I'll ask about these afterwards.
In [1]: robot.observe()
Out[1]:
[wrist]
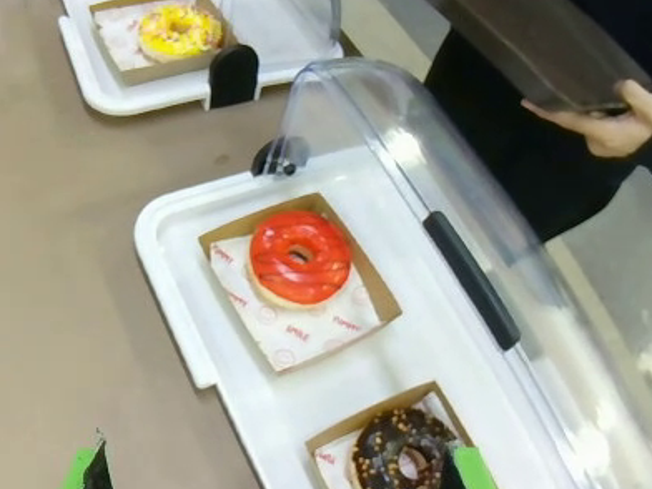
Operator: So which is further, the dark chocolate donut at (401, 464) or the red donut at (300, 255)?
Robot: red donut
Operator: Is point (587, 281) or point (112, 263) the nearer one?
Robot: point (112, 263)
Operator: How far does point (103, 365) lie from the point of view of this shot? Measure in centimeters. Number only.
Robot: 46.1
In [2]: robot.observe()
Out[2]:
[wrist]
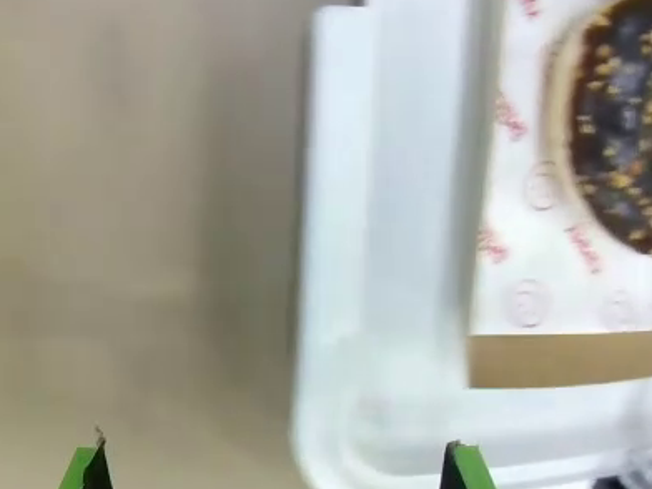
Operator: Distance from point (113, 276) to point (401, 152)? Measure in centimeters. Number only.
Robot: 10.7
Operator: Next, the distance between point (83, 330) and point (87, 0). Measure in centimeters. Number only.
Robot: 11.6
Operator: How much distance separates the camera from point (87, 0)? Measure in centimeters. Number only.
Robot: 17.5
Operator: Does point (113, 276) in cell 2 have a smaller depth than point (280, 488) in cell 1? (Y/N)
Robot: Y.
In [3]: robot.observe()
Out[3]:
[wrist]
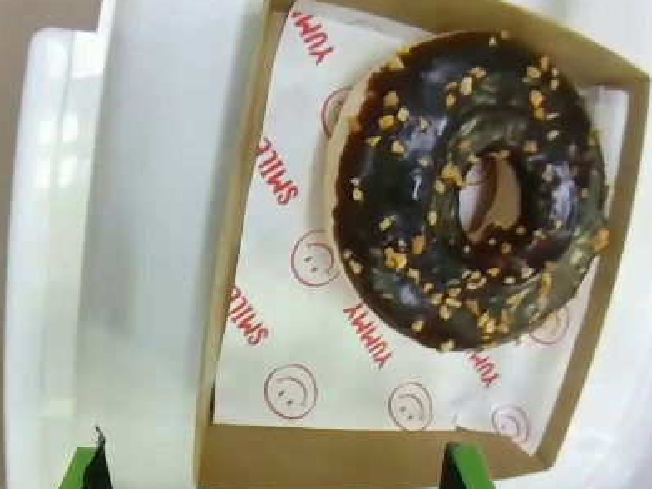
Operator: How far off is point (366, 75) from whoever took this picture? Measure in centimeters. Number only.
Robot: 16.9
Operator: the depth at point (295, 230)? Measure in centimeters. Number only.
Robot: 17.4
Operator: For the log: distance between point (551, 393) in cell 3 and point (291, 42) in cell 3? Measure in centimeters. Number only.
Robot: 15.0
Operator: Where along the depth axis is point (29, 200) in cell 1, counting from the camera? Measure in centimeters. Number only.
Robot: 52.3
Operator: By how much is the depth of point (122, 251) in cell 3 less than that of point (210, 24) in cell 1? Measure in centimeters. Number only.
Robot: 49.7
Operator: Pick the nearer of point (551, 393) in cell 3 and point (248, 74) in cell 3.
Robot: point (248, 74) in cell 3
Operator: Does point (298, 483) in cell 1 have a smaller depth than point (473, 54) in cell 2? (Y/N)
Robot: N.
